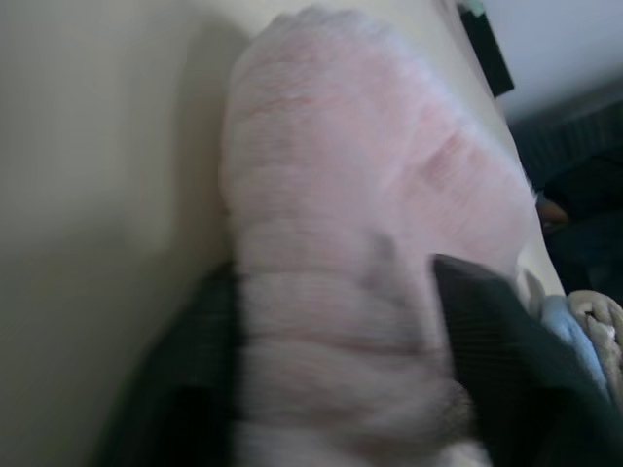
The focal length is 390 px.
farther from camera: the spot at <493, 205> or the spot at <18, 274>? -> the spot at <493, 205>
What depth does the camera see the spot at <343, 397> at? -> 7.2 cm
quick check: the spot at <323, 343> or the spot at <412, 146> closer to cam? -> the spot at <323, 343>
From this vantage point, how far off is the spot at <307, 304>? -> 7.6 cm
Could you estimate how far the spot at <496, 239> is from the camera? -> 15.5 cm
